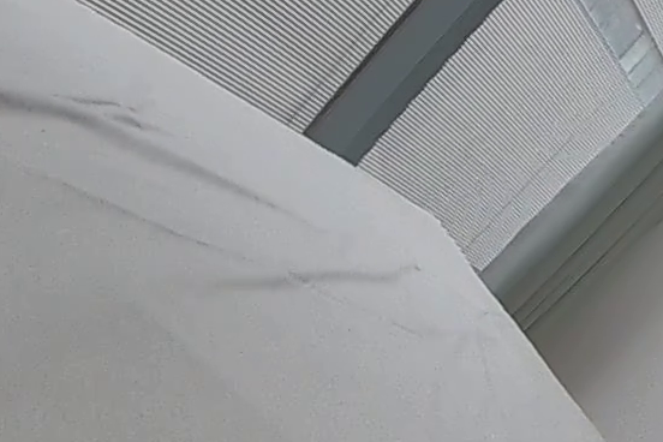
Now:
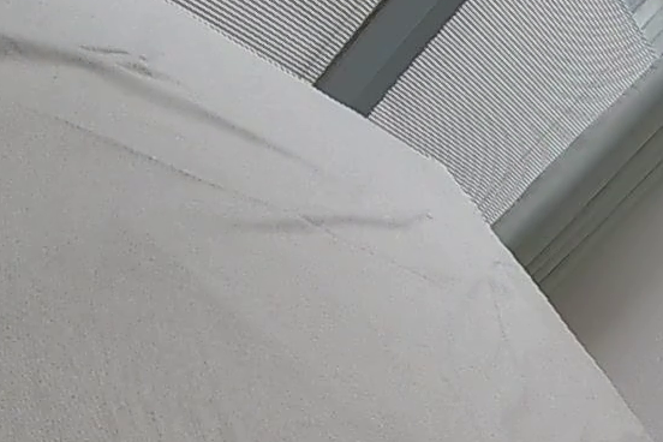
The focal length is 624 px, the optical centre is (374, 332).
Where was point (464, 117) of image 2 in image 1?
[453, 162]
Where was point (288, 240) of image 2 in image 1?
[275, 298]
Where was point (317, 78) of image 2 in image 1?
[307, 126]
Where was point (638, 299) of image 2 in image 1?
[624, 347]
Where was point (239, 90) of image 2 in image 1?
[229, 140]
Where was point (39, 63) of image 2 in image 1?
[27, 115]
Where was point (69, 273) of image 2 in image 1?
[51, 339]
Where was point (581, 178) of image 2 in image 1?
[569, 225]
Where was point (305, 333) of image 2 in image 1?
[290, 396]
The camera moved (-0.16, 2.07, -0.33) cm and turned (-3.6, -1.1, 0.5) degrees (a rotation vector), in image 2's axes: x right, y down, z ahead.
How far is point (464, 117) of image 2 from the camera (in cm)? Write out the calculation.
Same point in image 1: (453, 162)
Lens distortion: too large to triangulate
Depth ~ 161.8 cm
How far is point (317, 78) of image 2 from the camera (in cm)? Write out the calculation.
Same point in image 1: (307, 126)
Lens distortion: too large to triangulate
Depth ~ 147.5 cm
